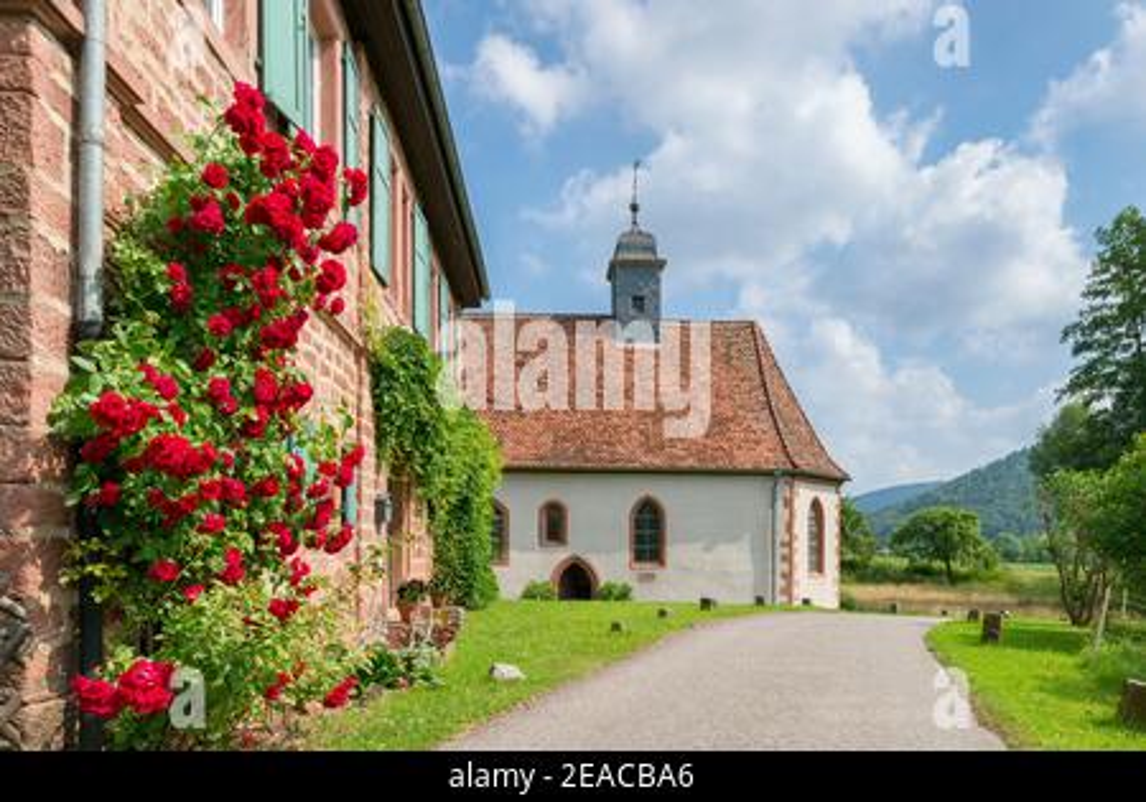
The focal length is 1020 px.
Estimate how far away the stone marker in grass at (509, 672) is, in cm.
975.8
